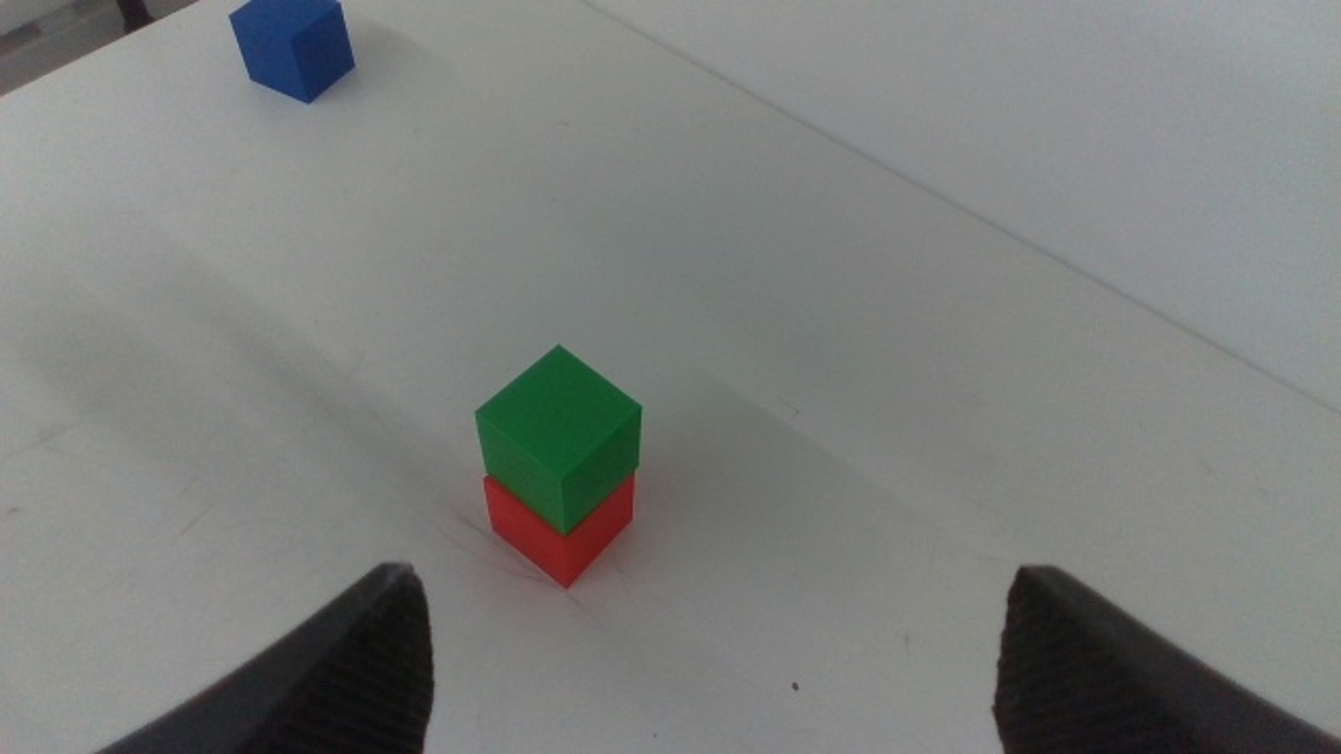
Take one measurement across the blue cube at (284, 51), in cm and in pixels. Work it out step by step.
Real size ≈ 6.9 cm
Edges: (242, 51), (350, 51)
Size in the image = 350 - 242 = 108 px
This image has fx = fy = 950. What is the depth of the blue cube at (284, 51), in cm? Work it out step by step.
Depth = focal length * real size / size in the image = 950 * 6.9 / 108 = 60.7 cm
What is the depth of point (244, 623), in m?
0.44
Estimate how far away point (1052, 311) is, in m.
0.59
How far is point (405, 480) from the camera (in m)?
0.49
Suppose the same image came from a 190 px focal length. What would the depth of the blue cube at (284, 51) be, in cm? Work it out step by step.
Depth = focal length * real size / size in the image = 190 * 6.9 / 108 = 12.1 cm
